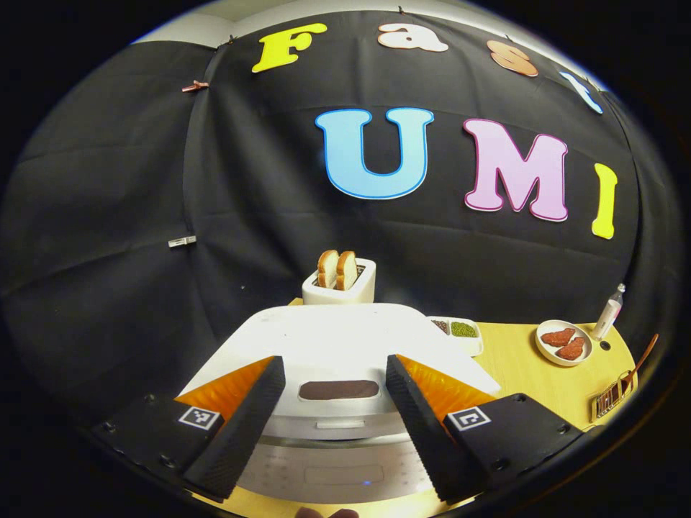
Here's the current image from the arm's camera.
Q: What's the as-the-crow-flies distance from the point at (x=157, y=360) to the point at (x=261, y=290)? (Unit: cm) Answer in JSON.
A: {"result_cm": 54.9}
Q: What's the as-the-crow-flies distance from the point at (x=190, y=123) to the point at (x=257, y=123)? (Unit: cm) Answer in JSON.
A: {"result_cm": 31.7}
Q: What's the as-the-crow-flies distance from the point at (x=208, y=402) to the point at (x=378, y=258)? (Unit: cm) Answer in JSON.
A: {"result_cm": 56.5}
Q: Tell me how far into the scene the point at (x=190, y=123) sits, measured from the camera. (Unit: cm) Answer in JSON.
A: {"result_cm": 56.0}
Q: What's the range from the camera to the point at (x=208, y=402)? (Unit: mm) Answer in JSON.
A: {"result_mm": 77}
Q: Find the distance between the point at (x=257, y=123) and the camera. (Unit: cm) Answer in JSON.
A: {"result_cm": 55.6}
